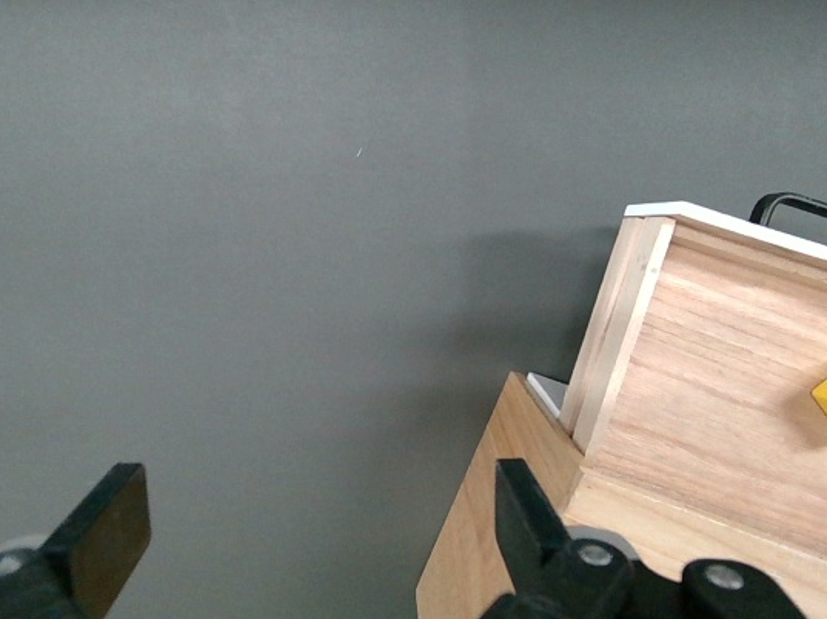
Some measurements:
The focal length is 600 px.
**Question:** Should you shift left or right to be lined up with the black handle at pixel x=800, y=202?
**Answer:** right

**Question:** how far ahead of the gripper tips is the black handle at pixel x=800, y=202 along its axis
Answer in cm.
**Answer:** 28.1 centimeters

